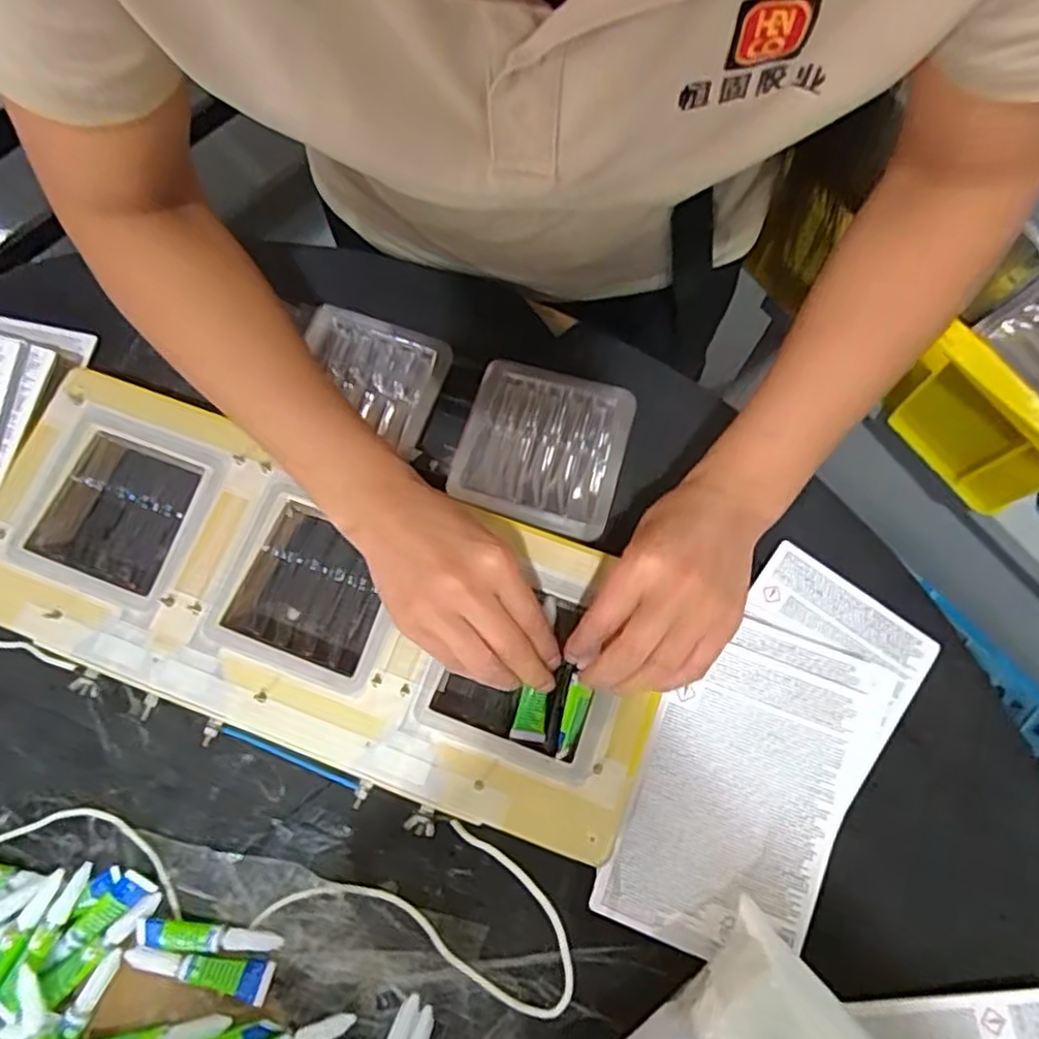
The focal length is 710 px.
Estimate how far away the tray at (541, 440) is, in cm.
47.1
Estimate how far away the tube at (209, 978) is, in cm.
39.3
